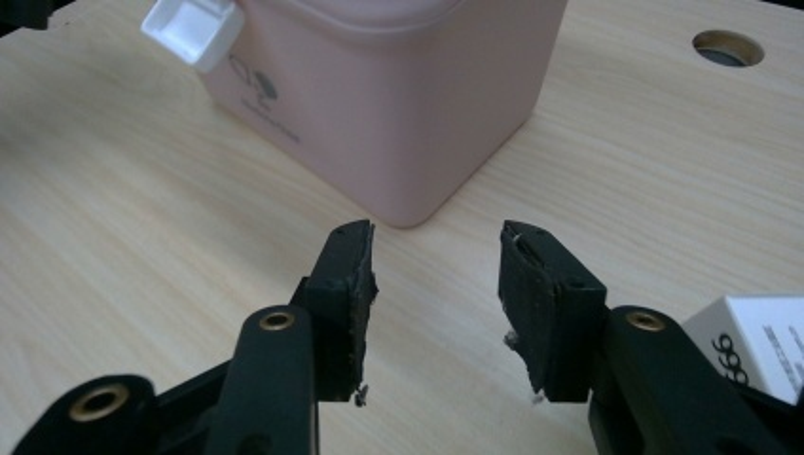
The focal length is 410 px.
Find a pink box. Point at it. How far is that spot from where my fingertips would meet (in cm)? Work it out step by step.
Where the fingertips would meet: pixel (434, 251), depth ≈ 11.2 cm
Pink box: pixel (385, 88), depth ≈ 15.5 cm
Ahead = object depth - fingertip depth = 15.5 - 11.2 = 4.3 cm
Right of the fingertips ≈ -1.5 cm
Down from the fingertips ≈ -5.9 cm
Distance = sqrt(ahead^2 + right^2 + down^2) = sqrt(4.3^2 + (-1.5)^2 + (-5.9)^2) = 7.5 cm
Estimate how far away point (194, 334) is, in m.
0.211
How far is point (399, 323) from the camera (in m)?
0.209
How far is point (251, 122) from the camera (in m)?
0.278
